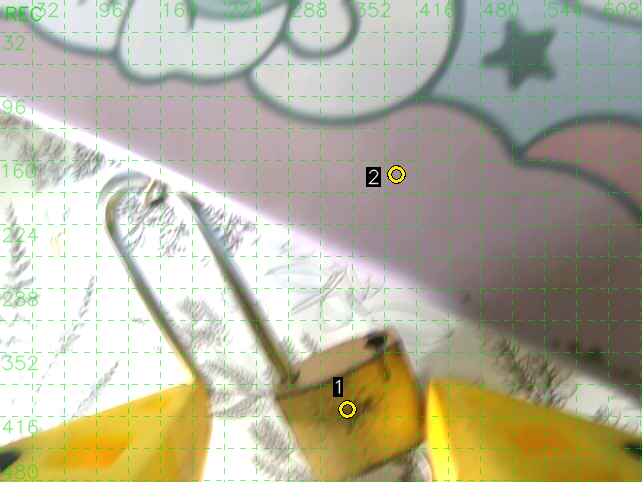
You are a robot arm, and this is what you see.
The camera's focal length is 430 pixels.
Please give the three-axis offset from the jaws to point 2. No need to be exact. 1 cm to the right, 6 cm up and 3 cm back
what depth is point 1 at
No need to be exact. 9 cm
